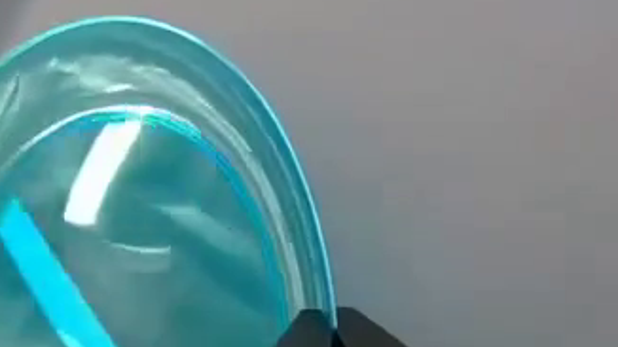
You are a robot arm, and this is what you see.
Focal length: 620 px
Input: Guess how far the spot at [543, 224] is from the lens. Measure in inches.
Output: 5.8 inches
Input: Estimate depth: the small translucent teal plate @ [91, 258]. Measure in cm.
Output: 15.4 centimetres
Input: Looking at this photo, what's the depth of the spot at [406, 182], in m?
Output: 0.161 metres
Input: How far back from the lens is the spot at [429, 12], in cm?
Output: 17.5 centimetres
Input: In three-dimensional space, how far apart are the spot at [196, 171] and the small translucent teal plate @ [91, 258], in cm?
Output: 3.6 centimetres
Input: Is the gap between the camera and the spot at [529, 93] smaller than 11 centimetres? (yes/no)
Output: no
